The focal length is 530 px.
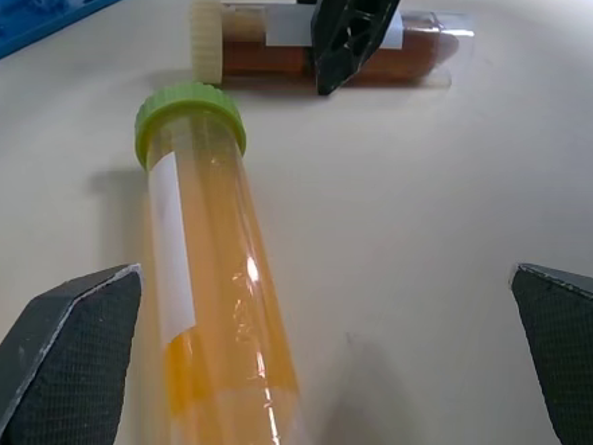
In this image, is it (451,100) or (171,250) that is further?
(451,100)

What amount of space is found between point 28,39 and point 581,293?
246 millimetres

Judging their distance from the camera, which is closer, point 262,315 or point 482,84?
point 262,315

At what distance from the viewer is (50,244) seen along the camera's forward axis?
0.154 meters

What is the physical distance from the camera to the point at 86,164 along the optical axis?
18.1 centimetres

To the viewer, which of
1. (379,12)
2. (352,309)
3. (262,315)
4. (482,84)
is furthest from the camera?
(482,84)

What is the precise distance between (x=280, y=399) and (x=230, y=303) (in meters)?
0.024

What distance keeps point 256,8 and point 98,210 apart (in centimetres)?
9.7

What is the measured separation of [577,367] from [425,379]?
0.052m

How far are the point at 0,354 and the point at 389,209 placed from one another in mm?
129

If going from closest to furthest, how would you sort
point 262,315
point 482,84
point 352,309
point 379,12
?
point 262,315
point 352,309
point 379,12
point 482,84

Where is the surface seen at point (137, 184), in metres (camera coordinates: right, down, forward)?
(-0.052, -0.012, 0.175)

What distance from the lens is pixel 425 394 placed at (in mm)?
126

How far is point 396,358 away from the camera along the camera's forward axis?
133 millimetres

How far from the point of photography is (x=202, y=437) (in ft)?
0.321

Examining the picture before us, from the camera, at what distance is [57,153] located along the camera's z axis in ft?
0.602

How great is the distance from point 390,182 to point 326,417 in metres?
0.088

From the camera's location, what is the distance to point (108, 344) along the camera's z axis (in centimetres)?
8.2

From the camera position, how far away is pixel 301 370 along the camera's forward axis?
0.424ft

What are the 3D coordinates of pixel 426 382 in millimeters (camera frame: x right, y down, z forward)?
(31, 39, 128)

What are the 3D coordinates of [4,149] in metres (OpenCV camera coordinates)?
(-0.103, -0.026, 0.184)

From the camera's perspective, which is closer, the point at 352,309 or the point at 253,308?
the point at 253,308

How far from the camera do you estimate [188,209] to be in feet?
0.430
